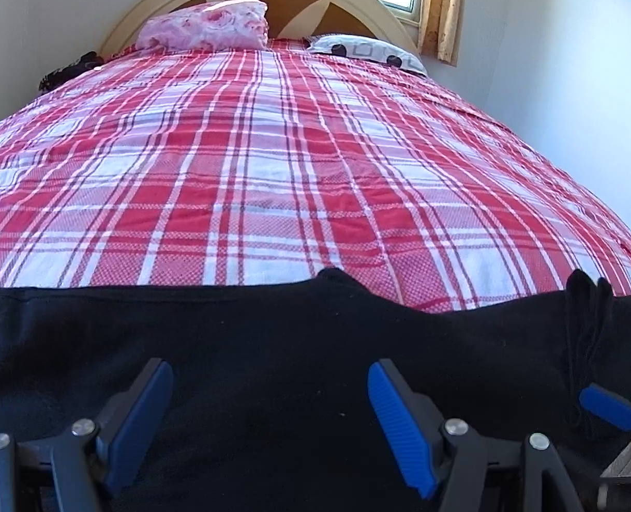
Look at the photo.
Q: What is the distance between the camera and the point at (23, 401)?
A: Somewhere near 9.1cm.
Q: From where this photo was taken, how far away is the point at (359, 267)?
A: Its depth is about 22.0cm.
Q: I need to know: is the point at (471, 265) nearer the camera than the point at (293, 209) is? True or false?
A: True
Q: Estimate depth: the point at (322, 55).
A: The point at (322, 55) sits about 120.8cm away.
